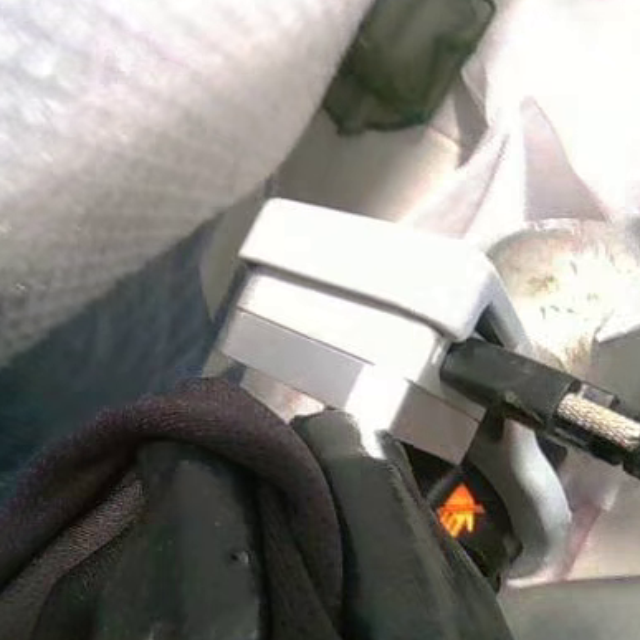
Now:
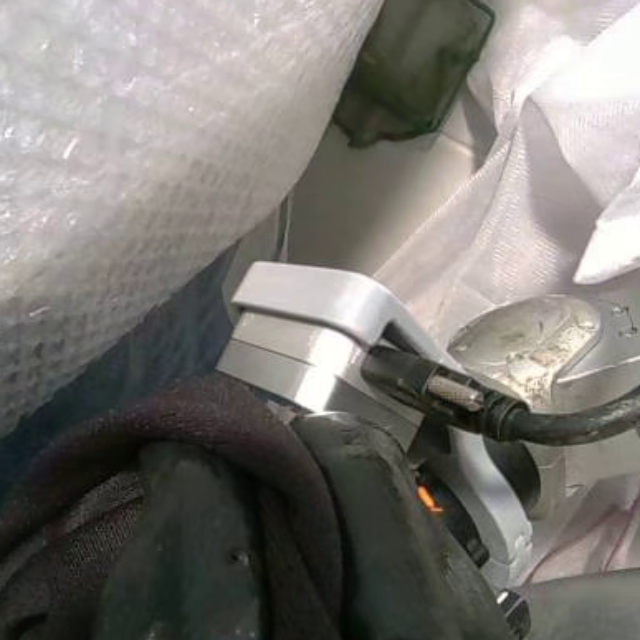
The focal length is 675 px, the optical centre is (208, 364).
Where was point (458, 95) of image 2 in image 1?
[451, 86]
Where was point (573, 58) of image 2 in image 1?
[572, 55]
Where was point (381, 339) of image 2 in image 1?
moved
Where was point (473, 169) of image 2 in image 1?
[458, 164]
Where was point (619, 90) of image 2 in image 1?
[617, 90]
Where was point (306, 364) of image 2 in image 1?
moved
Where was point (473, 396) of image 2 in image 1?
moved
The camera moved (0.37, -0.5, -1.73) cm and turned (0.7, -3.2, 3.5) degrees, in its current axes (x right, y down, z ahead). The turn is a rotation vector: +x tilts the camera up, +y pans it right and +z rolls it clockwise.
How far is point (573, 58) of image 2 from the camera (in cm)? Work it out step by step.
Same point in image 1: (572, 55)
Lens distortion: small
With the camera's turn undone = (572, 55) rotated by (-0.7, 3.2, -3.5) degrees = (600, 32)
Parallax in x = 600 − 573 = 27 px
Pixels from centre = 600 − 208 = 392 px
Depth = (focal length × move right − pixels from centre × move ahead) ÷ parallax = (675 × 0.37 − 392 × (-1.73)) ÷ 27 = (249.75 − (-678.16)) ÷ 27 = 927.91 ÷ 27 = 34.4 cm
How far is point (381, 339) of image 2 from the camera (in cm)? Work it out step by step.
Same point in image 1: it moved, so can't triangulate
Estimated depth ≈ 13.7 cm
